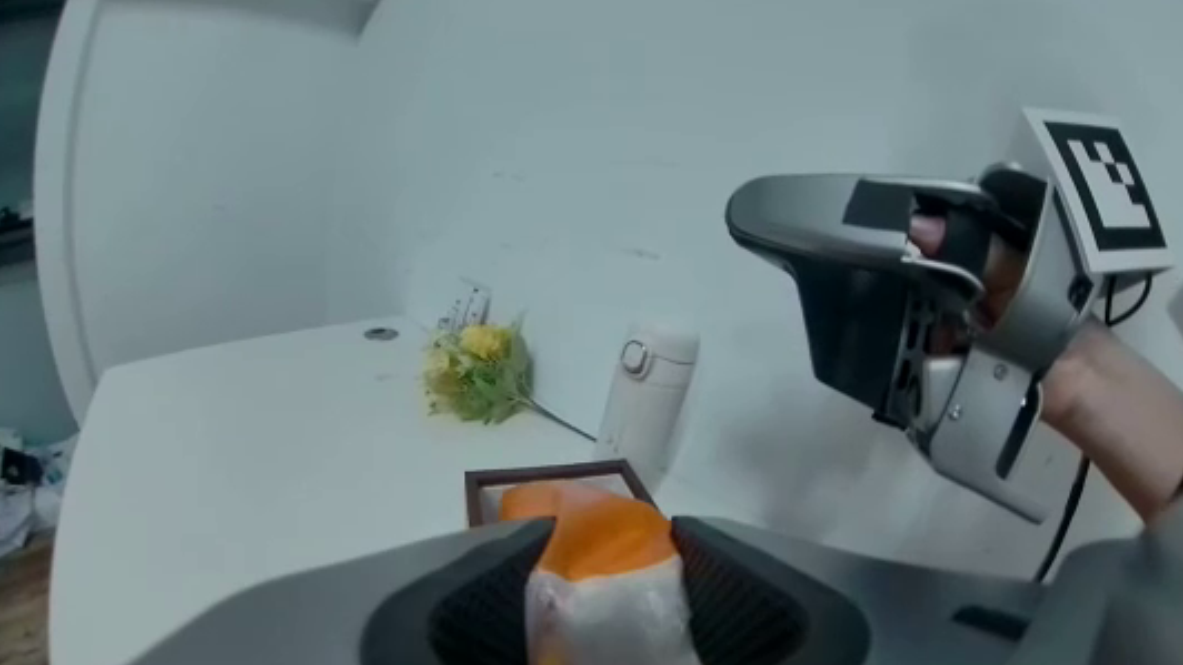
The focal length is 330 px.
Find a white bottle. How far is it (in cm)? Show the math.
Position in the image: (657, 359)
Edges: (610, 394), (679, 413)
Size in pixels = sqrt((679 - 610)**2 + (413 - 394)**2) = 72 px
Physical size ~ 5.7 cm
Distance = focal length * physical size / size in pixels = 330 * 5.7 / 72 = 26.1 cm
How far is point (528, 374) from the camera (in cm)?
48.1
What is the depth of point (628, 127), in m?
0.34
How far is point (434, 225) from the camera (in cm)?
55.2
